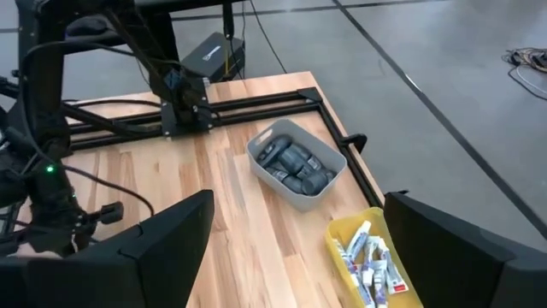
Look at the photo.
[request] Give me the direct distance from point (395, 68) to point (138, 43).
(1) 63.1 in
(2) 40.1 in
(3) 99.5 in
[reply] 3
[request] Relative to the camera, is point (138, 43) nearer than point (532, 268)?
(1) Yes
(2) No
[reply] 2
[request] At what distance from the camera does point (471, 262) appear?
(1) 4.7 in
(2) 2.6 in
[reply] 2
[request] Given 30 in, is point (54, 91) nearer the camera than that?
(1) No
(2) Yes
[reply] 2
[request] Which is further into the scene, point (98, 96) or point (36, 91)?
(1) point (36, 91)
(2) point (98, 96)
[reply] 2
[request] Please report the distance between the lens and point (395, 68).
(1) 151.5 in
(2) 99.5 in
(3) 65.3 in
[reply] 2
